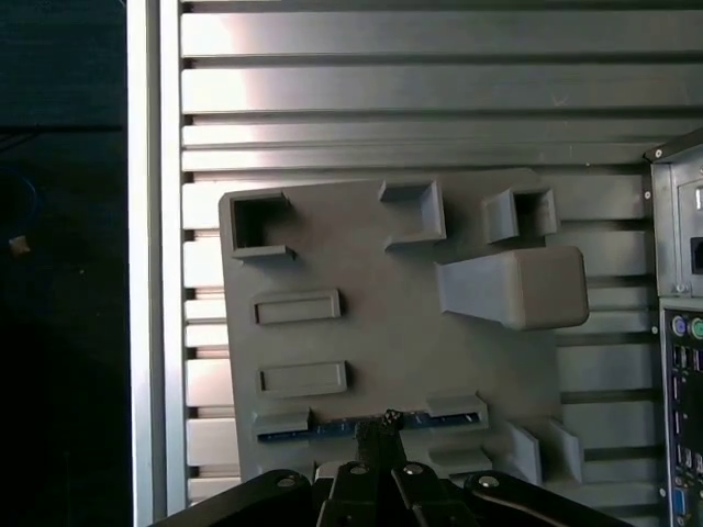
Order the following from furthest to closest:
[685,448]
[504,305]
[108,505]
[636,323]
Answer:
[108,505] > [636,323] > [685,448] > [504,305]

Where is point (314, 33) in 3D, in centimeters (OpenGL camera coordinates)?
(-2.4, 16.3, -29.9)

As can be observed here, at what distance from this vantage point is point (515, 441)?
0.276 metres

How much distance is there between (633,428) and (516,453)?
3.60 inches

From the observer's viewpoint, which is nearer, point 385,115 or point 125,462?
point 385,115

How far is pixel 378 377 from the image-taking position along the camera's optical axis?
0.937 ft

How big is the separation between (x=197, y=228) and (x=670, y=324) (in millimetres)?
319

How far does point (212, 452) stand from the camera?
288 millimetres

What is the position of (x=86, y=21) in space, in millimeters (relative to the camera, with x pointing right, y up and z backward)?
(-685, 645, -1118)

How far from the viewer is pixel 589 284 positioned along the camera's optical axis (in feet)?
0.986

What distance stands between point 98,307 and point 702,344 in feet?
3.859

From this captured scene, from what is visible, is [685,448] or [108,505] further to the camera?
[108,505]

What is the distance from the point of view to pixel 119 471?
1.065 m

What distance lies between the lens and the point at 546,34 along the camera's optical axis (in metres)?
0.303

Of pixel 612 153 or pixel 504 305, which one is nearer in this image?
pixel 504 305

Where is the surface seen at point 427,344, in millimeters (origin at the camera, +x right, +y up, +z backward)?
(51, -49, -287)

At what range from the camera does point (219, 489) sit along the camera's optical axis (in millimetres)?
287

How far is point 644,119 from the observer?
0.996 ft

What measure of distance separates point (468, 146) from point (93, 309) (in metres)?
1.079

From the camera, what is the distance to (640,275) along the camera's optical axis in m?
0.301

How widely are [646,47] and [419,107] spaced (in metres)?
0.168

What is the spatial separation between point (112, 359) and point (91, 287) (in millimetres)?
189

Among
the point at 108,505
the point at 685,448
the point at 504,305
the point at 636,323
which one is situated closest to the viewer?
the point at 504,305
